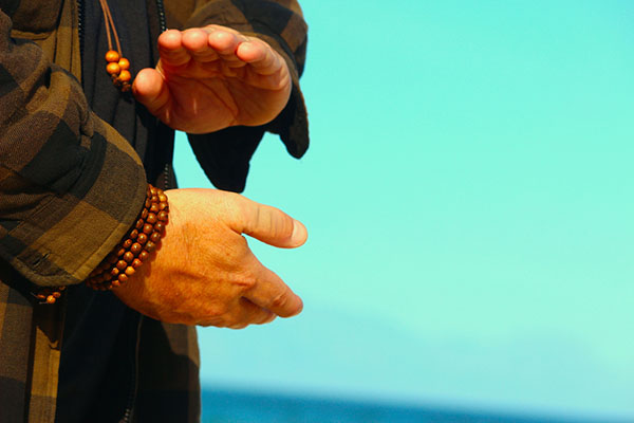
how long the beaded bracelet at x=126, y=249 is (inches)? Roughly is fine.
3 inches

